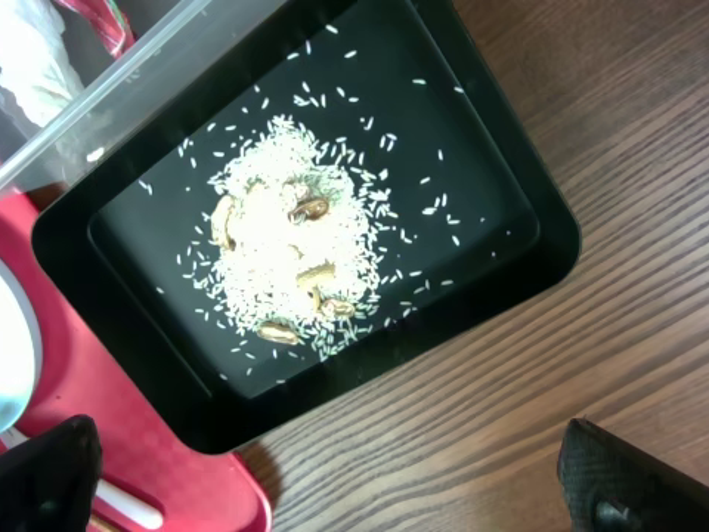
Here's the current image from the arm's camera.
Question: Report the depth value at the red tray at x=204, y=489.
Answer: 0.371 m.

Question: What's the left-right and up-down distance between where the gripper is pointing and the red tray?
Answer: 0.098 m left, 0.242 m down.

